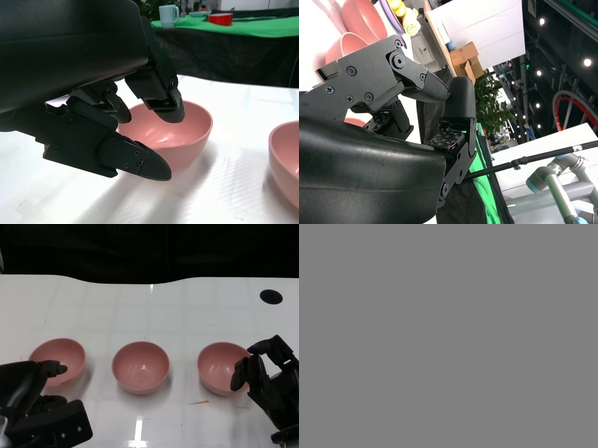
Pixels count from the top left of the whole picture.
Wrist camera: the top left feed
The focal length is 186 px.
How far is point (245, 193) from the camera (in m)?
0.20
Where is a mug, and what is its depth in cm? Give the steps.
Position in the image: (168, 13)
Edges: (159, 17), (179, 15)
Size in pixels = √((179 - 159)² + (17 - 15)²) = 20 px
True size ≈ 8.7 cm
Depth = focal length · true size / size in pixels = 186 · 8.7 / 20 = 80.9 cm
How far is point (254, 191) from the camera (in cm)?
19.9
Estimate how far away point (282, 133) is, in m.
0.20
